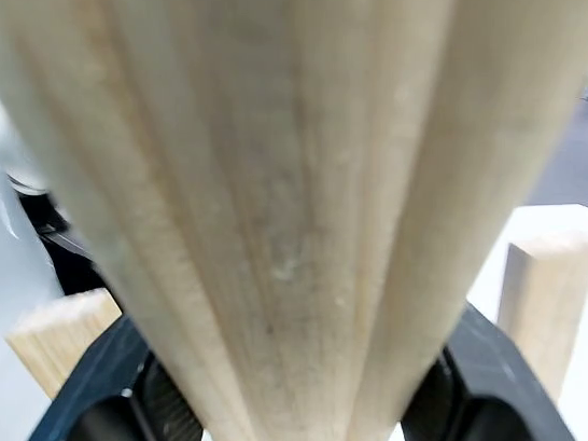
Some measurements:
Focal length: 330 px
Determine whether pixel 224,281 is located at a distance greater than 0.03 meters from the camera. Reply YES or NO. YES
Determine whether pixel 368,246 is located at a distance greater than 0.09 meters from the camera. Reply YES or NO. NO
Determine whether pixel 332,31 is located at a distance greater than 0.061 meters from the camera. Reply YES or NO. NO
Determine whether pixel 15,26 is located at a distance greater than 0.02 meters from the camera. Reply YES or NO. YES
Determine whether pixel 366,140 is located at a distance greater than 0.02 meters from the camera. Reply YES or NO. YES
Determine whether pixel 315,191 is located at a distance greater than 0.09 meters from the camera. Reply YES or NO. NO
